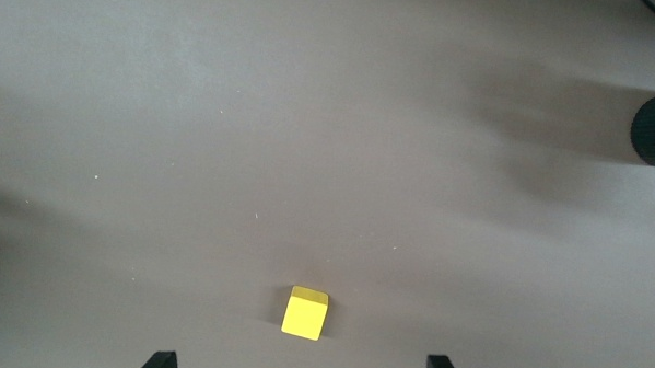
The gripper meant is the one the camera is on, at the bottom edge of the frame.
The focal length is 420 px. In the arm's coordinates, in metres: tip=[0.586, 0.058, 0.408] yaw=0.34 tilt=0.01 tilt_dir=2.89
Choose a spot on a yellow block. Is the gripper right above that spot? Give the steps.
Yellow block: pixel (307, 305)
Going straight down, the gripper lands at: (327, 222)
Gap right in the image ≈ -0.026 m
Gap up in the image ≈ -0.102 m
Image right, in the arm's axes = (cos(yaw), sin(yaw)) = (cos(0.34), sin(0.34)) = (0.943, 0.333)
Image up, in the arm's axes = (-sin(yaw), cos(yaw)) = (-0.333, 0.943)
Move = gap right × image right + gap up × image up = -0.026 × (0.943, 0.333) + (-0.102) × (-0.333, 0.943) = (0.009, -0.105) m
Target = tip + move = (0.586, 0.058) + (0.009, -0.105) = (0.595, -0.047) m
Distance to move = √(0.009² + (-0.105)²) = 0.105 m
Lined up (within 0.02 m)? 0.105 ≥ 0.02, so no
